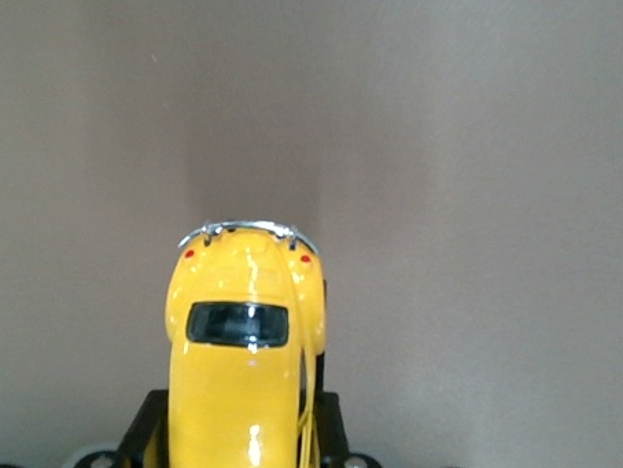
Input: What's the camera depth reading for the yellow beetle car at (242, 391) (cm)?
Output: Roughly 14 cm
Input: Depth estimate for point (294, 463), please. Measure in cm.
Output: Roughly 14 cm
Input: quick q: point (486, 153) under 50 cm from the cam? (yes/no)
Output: Yes
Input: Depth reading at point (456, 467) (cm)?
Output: Roughly 23 cm
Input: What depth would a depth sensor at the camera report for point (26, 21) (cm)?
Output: Roughly 23 cm
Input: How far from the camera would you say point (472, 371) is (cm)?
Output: Roughly 23 cm
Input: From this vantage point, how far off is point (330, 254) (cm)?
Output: Roughly 23 cm
